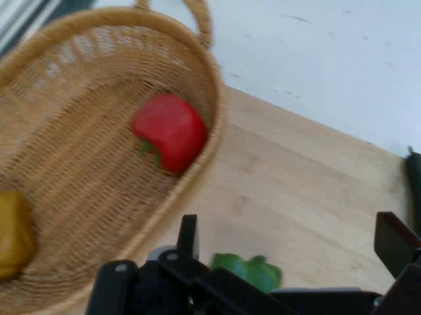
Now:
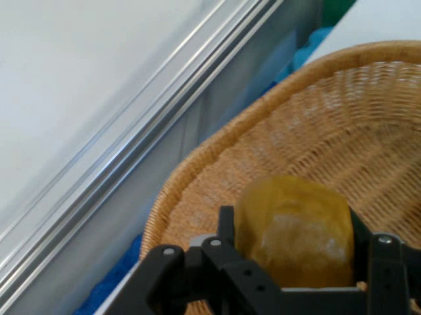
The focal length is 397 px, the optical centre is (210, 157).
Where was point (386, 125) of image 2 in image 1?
[120, 80]
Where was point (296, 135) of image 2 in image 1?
[47, 98]
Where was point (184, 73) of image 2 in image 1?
out of view
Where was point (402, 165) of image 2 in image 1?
[132, 108]
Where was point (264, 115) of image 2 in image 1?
[6, 82]
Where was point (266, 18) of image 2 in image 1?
[49, 13]
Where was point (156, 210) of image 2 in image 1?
out of view
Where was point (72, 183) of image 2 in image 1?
out of view
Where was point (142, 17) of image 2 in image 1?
out of view
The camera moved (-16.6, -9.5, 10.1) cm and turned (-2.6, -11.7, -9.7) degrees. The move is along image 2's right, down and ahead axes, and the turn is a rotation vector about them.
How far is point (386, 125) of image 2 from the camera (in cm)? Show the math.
In image 1: (120, 80)
Lens distortion: small
Corrected for the turn = (120, 80) rotated by (2.6, 11.7, 9.7) degrees = (217, 56)
Parallax in x = 217 - 386 = -169 px
Pixels from centre = 217 - 210 = 7 px
Depth = (focal length · move right - pixels from centre · move ahead) / parallax = (397 · (-16.6) - 7 · 10.1) / (-169) = (-6590.2 - 70.7) / (-169) = -6660.9 / (-169) = 39.4 cm
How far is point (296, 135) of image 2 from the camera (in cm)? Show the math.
In image 1: (47, 98)
Lens distortion: small
Corrected for the turn = (47, 98) rotated by (2.6, 11.7, 9.7) degrees = (147, 65)
Parallax in x = 147 - 296 = -149 px
Pixels from centre = 147 - 210 = -63 px
Depth = (focal length · move right - pixels from centre · move ahead) / parallax = (397 · (-16.6) - (-63) · 10.1) / (-149) = (-6590.2 - (-636.3)) / (-149) = -5953.9 / (-149) = 40.0 cm
